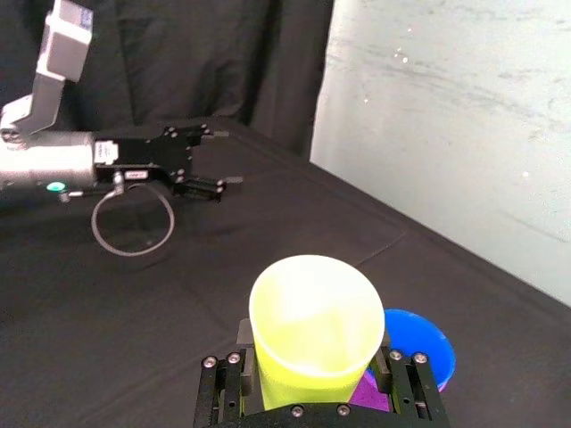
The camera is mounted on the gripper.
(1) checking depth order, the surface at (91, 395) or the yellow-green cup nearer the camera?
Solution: The yellow-green cup
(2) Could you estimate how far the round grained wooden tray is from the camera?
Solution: Not in frame
